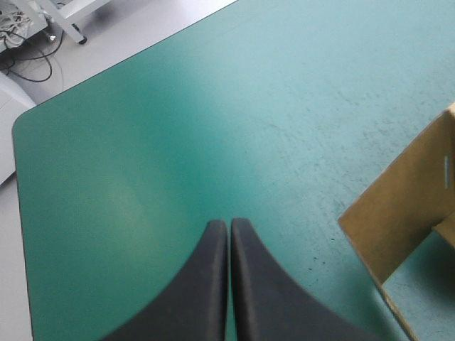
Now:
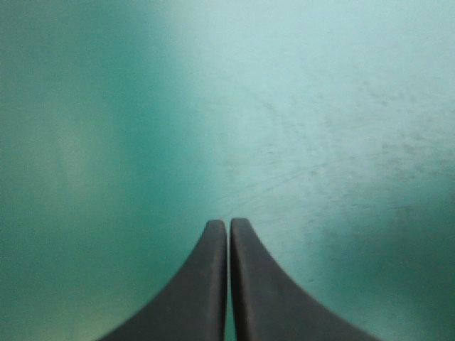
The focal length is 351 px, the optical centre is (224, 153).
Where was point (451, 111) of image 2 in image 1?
[409, 97]
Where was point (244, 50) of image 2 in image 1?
[247, 90]
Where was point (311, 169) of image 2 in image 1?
[313, 162]
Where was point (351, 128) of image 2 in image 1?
[336, 127]
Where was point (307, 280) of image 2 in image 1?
[326, 239]
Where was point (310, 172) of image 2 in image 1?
[312, 165]
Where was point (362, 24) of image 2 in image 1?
[329, 51]
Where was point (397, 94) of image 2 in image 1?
[365, 95]
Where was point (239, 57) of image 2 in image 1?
[245, 96]
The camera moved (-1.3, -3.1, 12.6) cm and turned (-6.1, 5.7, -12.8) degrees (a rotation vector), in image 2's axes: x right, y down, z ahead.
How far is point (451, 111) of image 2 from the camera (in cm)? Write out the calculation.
Same point in image 1: (409, 97)
Lens distortion: small
Without the rotation = (409, 97) rotated by (6.1, -5.7, 12.8) degrees = (381, 100)
Shift in x = 381 - 451 = -70 px
Pixels from centre = 381 - 224 = 157 px
Depth = (focal length × move right - pixels from centre × move ahead) / shift = (351 × (-1.3) - 157 × 12.6) / (-70) = (-456.3 - 1978.2) / (-70) = -2434.5 / (-70) = 34.8 cm
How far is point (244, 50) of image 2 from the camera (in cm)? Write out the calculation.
Same point in image 1: (247, 90)
Lens distortion: small
Without the rotation = (247, 90) rotated by (6.1, -5.7, 12.8) degrees = (230, 54)
Shift in x = 230 - 244 = -14 px
Pixels from centre = 230 - 224 = 6 px
Depth = (focal length × move right - pixels from centre × move ahead) / shift = (351 × (-1.3) - 6 × 12.6) / (-14) = (-456.3 - 75.6) / (-14) = -531.9 / (-14) = 38.0 cm
